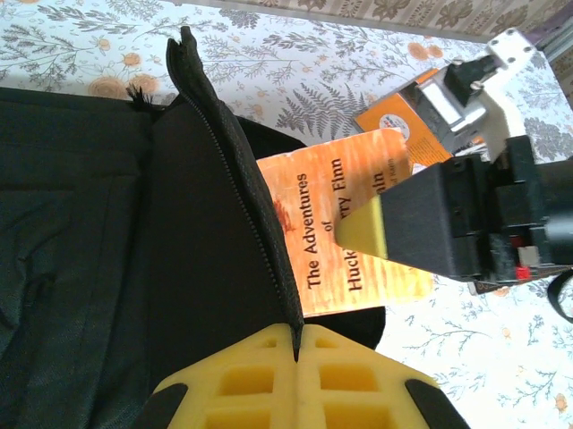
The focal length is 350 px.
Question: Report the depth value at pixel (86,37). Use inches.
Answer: I'd estimate 16.6 inches.

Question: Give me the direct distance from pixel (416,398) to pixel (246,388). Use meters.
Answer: Around 0.034 meters, point to point.

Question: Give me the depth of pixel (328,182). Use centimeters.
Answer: Looks like 22.2 centimeters.

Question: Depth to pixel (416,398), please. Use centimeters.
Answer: It's about 5.8 centimeters away.

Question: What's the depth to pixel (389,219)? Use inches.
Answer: That's 7.3 inches.

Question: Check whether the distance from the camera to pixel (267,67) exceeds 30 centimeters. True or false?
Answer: True.

